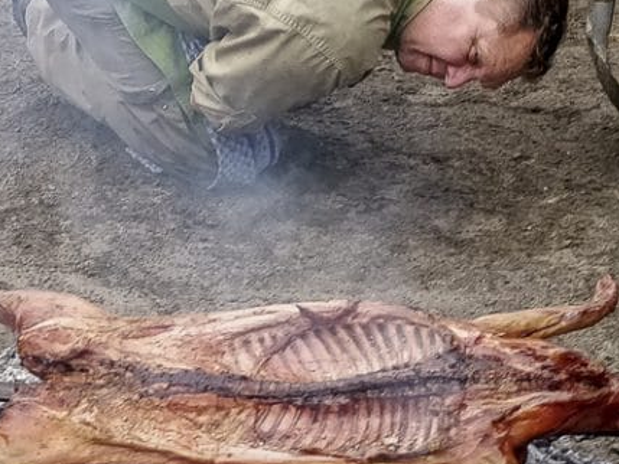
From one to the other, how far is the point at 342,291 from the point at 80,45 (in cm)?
122

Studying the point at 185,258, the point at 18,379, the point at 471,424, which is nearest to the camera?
the point at 471,424

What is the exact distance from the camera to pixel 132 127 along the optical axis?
14.2 feet

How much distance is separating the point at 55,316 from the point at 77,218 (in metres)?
1.17

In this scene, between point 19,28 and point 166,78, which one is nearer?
point 166,78

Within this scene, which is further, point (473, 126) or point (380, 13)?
point (473, 126)

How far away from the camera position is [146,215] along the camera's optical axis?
167 inches

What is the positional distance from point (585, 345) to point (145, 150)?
1576 mm

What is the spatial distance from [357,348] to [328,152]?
5.71ft

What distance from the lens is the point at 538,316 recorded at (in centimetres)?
314

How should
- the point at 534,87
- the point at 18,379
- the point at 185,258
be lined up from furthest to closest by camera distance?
the point at 534,87
the point at 185,258
the point at 18,379

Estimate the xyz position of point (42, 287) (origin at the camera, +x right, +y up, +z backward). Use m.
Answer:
(-0.77, -0.16, -3.90)

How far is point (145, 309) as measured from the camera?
3827 mm

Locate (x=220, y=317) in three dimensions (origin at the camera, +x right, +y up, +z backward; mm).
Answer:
(-199, -190, -3005)

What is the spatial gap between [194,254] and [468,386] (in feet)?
4.72

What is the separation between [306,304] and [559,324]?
1.99 feet

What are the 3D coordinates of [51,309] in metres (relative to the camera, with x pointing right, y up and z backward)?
(-0.60, -0.18, -3.12)

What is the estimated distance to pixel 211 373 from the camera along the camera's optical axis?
2853mm

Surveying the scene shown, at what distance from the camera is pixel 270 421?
9.17ft

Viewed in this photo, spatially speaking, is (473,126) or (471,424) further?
(473,126)

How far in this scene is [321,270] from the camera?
4004 millimetres

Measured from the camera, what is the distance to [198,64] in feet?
12.4

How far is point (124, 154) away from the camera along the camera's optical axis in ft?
14.8
